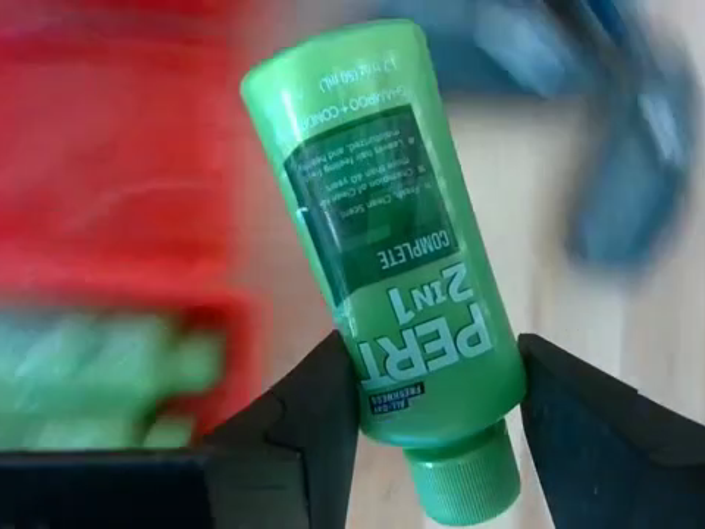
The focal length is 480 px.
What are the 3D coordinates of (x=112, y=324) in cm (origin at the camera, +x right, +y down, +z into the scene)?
(-8.7, 2.2, 18.1)

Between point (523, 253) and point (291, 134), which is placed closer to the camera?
point (291, 134)

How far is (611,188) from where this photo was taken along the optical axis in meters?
0.189

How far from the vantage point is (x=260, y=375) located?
0.215m

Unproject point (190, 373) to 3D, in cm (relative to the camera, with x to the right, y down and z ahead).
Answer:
(-6.2, 4.3, 19.0)

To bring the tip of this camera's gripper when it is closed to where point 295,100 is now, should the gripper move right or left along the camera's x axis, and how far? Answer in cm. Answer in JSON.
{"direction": "left", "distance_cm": 2.9}

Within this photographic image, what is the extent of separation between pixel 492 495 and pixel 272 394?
1.80 inches

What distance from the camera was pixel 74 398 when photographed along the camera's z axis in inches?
7.05

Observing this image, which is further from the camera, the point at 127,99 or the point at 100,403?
the point at 127,99

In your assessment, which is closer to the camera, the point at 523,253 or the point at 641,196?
the point at 641,196

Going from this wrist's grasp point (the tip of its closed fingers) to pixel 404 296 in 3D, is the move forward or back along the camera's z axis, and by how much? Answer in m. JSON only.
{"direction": "back", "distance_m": 0.026}

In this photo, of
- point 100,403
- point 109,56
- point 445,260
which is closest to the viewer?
point 445,260

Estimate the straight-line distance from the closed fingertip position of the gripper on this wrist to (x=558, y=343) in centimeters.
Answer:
14.0

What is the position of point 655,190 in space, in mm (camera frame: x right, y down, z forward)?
(127, -31, 188)

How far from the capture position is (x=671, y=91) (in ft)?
0.682

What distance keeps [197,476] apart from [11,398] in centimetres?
18.3

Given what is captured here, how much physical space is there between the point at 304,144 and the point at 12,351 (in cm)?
15.7

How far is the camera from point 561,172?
22.6cm

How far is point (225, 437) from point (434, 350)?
37 millimetres

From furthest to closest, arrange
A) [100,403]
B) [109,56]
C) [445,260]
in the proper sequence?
[109,56]
[100,403]
[445,260]

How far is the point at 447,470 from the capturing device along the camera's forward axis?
0.085m

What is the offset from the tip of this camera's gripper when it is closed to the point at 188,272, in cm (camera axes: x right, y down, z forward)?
(-8.0, -1.7, 7.5)

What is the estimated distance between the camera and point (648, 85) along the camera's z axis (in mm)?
207

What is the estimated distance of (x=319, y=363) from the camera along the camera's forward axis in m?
0.087

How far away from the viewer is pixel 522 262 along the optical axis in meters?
0.223

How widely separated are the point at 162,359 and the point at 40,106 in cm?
12.7

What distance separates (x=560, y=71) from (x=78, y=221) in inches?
8.75
